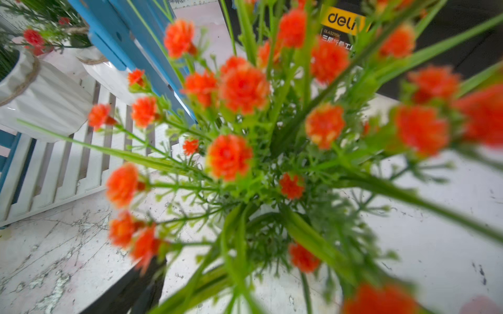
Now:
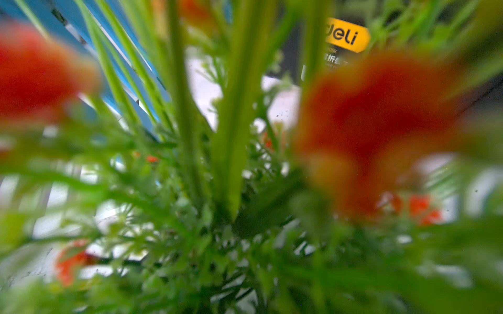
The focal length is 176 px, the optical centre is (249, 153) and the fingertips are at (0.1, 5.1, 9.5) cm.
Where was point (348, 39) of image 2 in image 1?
[349, 25]
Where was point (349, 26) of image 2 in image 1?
[350, 14]
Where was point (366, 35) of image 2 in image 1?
[362, 22]
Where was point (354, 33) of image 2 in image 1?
[354, 20]
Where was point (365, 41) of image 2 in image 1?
[361, 27]
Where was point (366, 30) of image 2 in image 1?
[363, 18]
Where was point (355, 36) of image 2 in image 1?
[354, 23]
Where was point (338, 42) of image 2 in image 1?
[341, 28]
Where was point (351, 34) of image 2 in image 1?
[351, 21]
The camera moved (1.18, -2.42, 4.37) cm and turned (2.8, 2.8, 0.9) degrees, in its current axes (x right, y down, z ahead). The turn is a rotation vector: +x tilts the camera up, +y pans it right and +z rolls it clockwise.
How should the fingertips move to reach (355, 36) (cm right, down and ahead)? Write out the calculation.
Match in image 1: (354, 23)
Lens distortion: small, but non-square pixels can throw off triangulation
Depth by eye ~ 13.2 cm
Right of the camera ~ 8.0 cm
Down from the camera ~ -8.2 cm
Offset = (right, down, depth) - fingertips = (8.0, -8.2, 13.2) - (0.1, 5.1, 9.5) = (7.9, -13.3, 3.7) cm
Between the fingers? no
